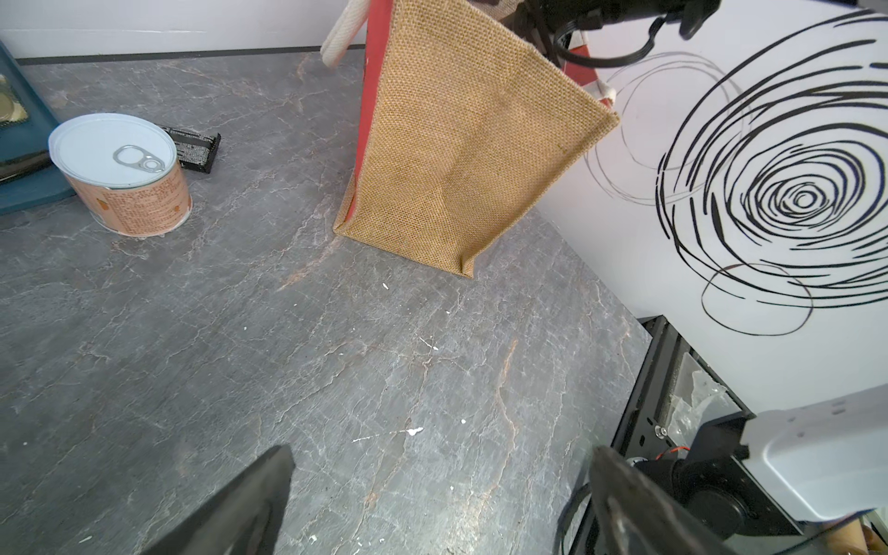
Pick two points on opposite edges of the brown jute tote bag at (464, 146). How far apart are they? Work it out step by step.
Physical span ≈ 23.9 cm
Opposite edges: (424, 263), (506, 29)
Span in the image = √((506 - 424)² + (263 - 29)²) = 248 px
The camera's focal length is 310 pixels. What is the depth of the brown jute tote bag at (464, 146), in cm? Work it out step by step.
Distance = focal length · physical span / span in the image = 310 · 23.9 / 248 = 29.9 cm
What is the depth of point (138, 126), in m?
0.267
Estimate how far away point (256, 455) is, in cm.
24.8
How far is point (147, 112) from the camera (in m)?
0.343
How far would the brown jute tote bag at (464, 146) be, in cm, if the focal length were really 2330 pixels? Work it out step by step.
Distance = focal length · physical span / span in the image = 2330 · 23.9 / 248 = 224.5 cm
